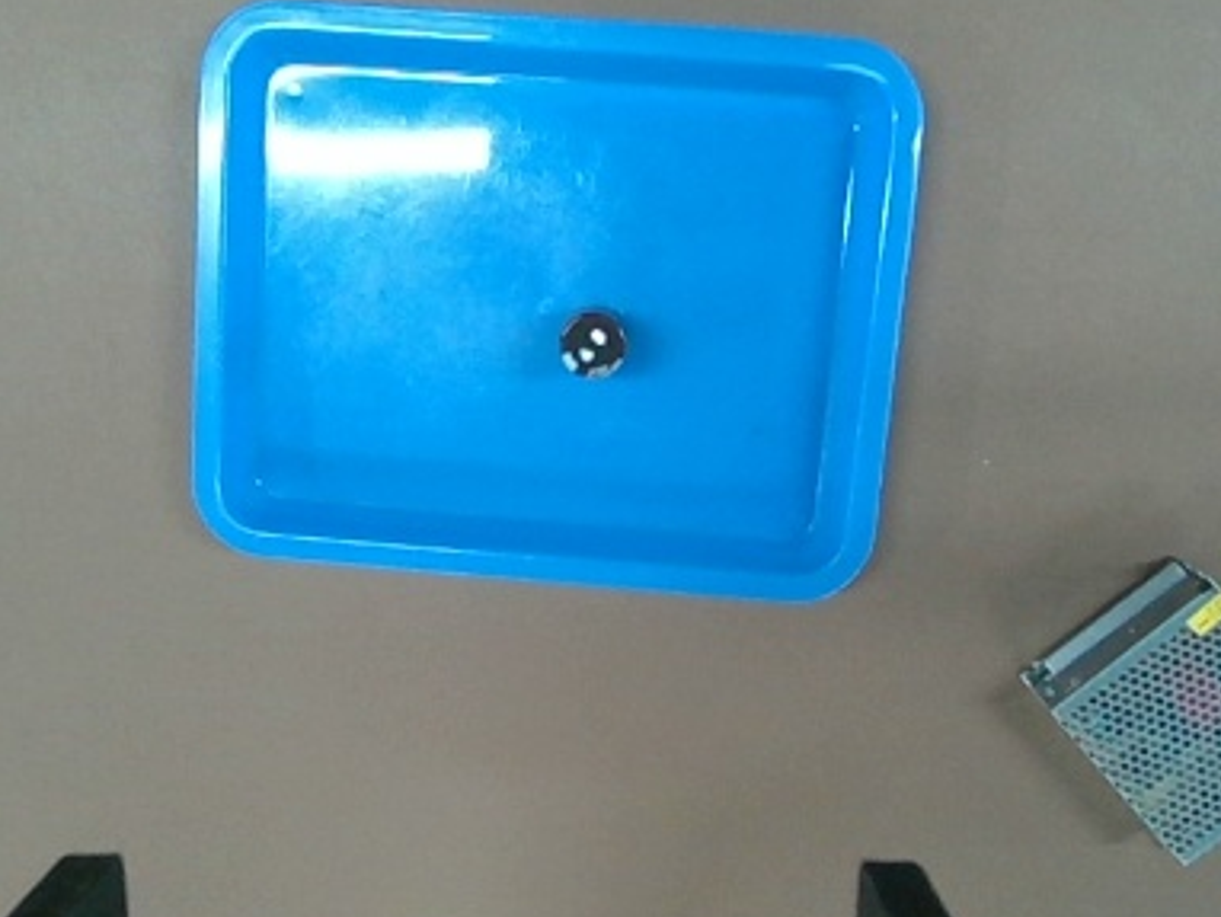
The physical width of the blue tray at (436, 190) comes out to 33.4 centimeters.
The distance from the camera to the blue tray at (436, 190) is 60.6 centimeters.
